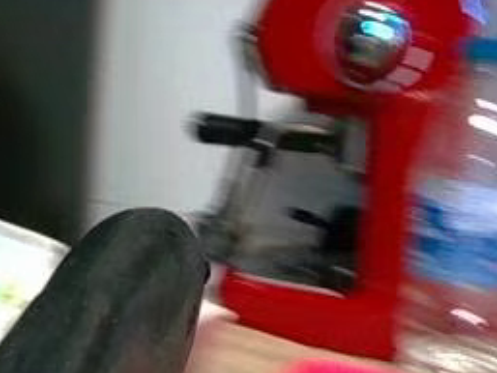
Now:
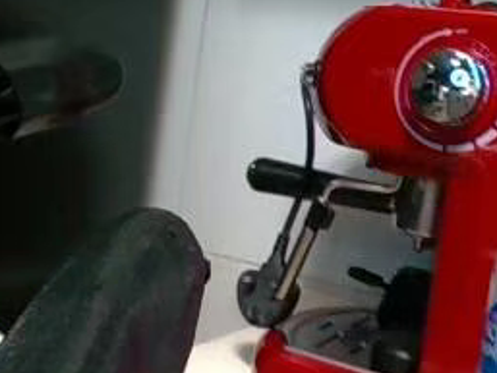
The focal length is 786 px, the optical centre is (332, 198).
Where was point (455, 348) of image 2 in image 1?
[387, 260]
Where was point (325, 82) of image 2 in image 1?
[261, 38]
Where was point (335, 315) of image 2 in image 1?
[277, 251]
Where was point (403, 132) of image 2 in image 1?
[331, 77]
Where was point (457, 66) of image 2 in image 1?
[375, 18]
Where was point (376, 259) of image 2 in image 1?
[308, 203]
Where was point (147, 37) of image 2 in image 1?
[78, 8]
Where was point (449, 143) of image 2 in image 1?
[373, 84]
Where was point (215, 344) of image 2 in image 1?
hidden
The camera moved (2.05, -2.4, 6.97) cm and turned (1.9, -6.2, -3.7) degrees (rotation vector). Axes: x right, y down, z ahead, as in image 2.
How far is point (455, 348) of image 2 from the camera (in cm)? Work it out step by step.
Same point in image 1: (387, 260)
Lens distortion: small
Corrected for the turn = (387, 260) rotated by (-1.9, 6.2, 3.7) degrees = (469, 294)
Disparity in y = 294 − 348 = -54 px
Pixels from centre = 294 − 198 = 96 px
Depth = (focal length × move down − pixels from centre × move ahead) / disparity = (786 × (-2.4) − 96 × 6.97) / (-54) = (-1886.4 − 669.12) / (-54) = -2555.52 / (-54) = 47.3 cm
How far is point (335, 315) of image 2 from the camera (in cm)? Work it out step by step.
Same point in image 1: (277, 251)
Lens distortion: small
Corrected for the turn = (277, 251) rotated by (-1.9, 6.2, 3.7) degrees = (358, 276)
Disparity in y = 276 − 315 = -39 px
Pixels from centre = 276 − 198 = 78 px
Depth = (focal length × move down − pixels from centre × move ahead) / disparity = (786 × (-2.4) − 78 × 6.97) / (-39) = (-1886.4 − 543.66) / (-39) = -2430.06 / (-39) = 62.3 cm
